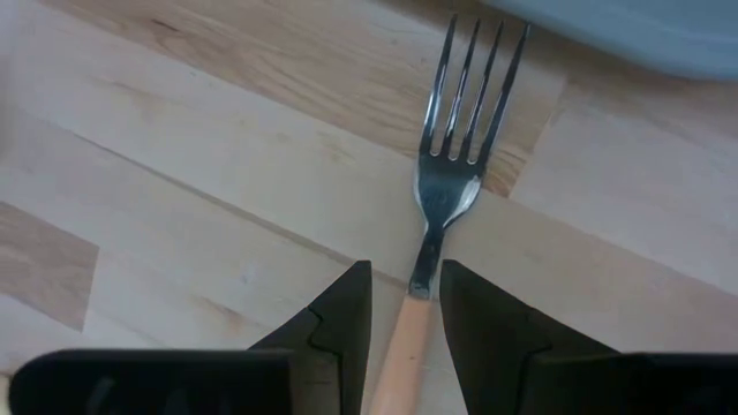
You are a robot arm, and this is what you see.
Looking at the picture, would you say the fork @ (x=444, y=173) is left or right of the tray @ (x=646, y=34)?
left
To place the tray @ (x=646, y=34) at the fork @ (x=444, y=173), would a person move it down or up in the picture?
down
